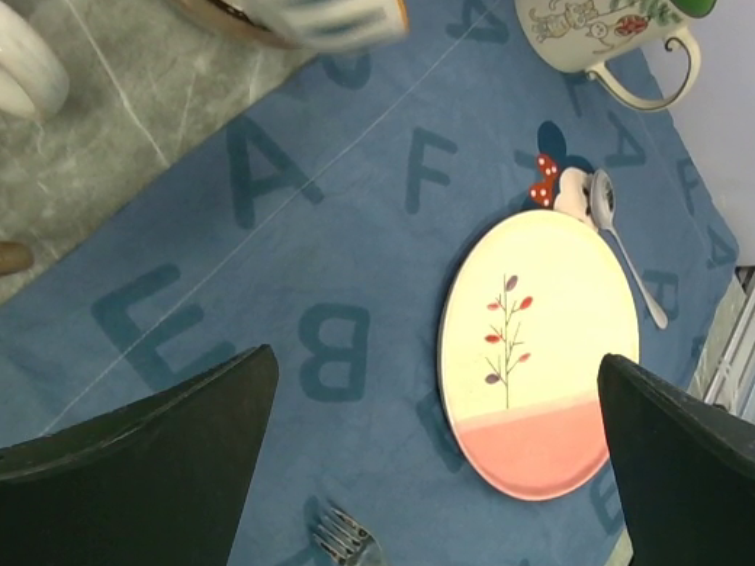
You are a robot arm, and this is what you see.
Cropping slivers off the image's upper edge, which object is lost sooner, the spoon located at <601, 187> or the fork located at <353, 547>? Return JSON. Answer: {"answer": "the spoon"}
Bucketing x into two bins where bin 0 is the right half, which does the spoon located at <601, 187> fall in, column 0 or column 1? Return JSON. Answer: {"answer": "column 0"}
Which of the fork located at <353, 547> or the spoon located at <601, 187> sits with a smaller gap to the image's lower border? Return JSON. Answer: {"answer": "the fork"}
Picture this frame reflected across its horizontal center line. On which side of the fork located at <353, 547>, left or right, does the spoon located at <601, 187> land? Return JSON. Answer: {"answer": "right"}
